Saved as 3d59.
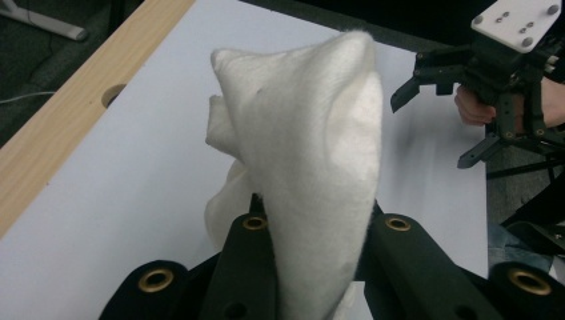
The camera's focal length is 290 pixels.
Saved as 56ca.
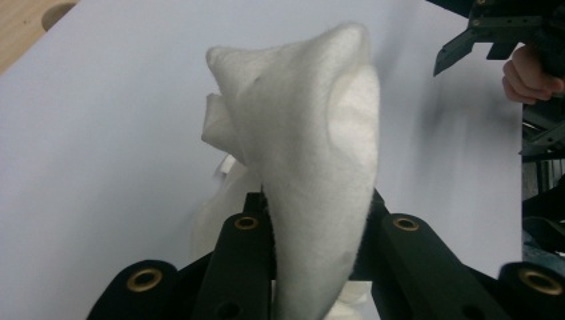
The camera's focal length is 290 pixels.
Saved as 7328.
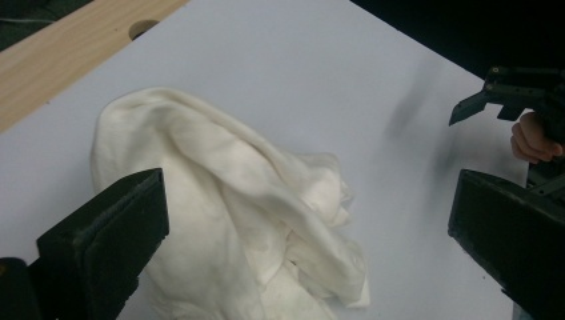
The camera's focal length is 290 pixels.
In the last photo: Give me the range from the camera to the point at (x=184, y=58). The depth is 343 millimeters.
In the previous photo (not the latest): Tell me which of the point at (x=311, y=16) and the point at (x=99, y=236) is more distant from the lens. That would be the point at (x=311, y=16).
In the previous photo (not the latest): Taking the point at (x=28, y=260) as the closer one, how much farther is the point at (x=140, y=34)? It's 87 millimeters deeper.
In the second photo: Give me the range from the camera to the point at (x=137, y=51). Depth: 288 millimeters.
